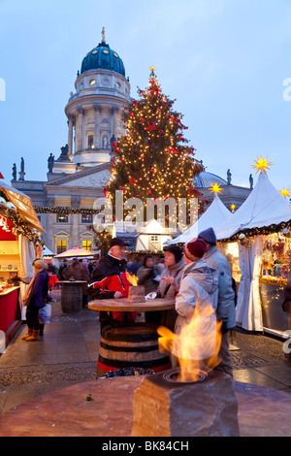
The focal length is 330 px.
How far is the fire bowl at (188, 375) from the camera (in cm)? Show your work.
Edge pixels: (162, 377), (207, 376)
Real size ≈ 18.4 cm
Apparent size = √((207 − 162)² + (377 − 376)²) = 45 px
Distance from the camera = focal length × real size ÷ apparent size = 330 × 18.4 ÷ 45 = 134.9 cm
